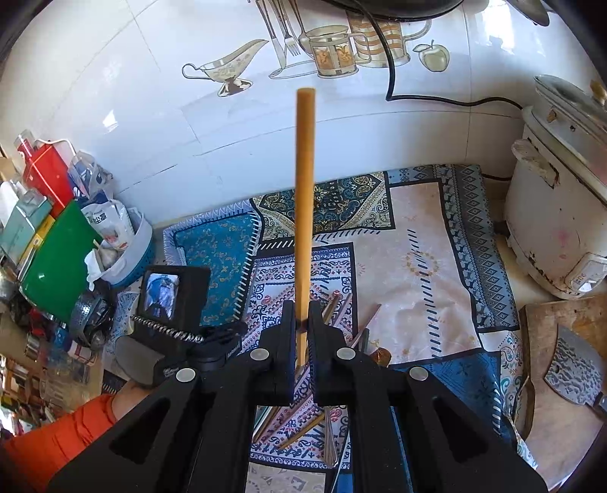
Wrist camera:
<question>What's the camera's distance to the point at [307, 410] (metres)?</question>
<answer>It's 0.234 m away.</answer>
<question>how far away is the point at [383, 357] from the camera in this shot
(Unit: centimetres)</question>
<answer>Close to 23.9 cm.</answer>
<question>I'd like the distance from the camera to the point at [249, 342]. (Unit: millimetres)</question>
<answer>Maybe 312 mm.</answer>
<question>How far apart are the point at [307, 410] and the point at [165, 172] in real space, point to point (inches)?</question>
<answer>They're about 18.4 in apart.</answer>
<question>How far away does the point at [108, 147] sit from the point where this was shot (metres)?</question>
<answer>0.334 m.</answer>
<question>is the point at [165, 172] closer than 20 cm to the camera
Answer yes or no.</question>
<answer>No</answer>
